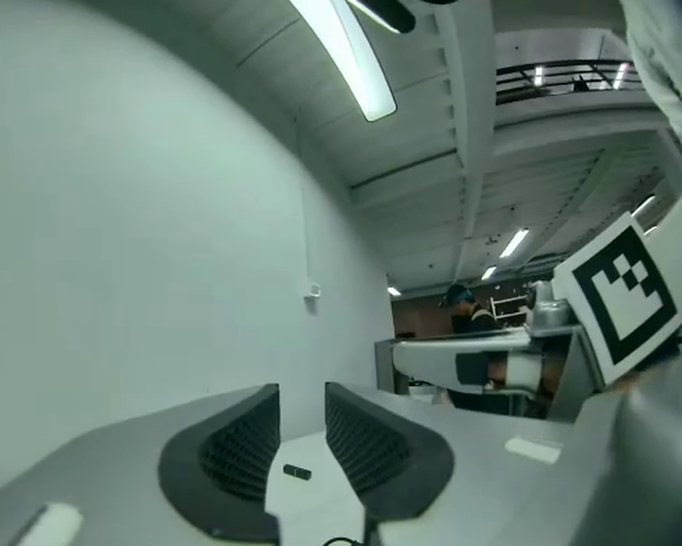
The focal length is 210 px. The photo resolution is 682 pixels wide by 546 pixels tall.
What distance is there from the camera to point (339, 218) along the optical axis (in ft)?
5.17

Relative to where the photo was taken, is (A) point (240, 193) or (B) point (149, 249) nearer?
(B) point (149, 249)

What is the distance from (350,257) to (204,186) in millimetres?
1187

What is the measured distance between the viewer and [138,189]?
0.35m

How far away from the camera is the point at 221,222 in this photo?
1.949 feet

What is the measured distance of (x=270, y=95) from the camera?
1064 millimetres

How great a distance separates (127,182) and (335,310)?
1.09 metres

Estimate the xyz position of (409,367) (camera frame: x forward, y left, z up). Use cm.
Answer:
(14.9, -5.2, -6.9)

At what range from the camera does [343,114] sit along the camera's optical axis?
52.20 inches

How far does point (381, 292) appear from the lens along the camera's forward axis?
7.392ft

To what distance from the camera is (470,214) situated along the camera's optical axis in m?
2.40

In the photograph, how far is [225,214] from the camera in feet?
2.02

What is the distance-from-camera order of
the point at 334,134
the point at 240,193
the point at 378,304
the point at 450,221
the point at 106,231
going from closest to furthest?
the point at 106,231 < the point at 240,193 < the point at 334,134 < the point at 378,304 < the point at 450,221

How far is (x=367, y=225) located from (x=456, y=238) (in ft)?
5.91

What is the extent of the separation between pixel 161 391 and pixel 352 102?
1781 millimetres

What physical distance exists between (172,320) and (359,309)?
1.29 metres

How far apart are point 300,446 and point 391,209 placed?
2.41 metres

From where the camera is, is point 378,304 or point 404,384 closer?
point 404,384

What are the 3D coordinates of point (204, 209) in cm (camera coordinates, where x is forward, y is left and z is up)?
(54.2, 40.8, 20.3)

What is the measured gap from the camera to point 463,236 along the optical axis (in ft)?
10.03

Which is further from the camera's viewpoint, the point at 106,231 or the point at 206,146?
the point at 206,146

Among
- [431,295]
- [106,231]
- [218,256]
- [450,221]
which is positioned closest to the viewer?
[106,231]

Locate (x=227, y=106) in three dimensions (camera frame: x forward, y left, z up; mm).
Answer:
(699, 465, 754)
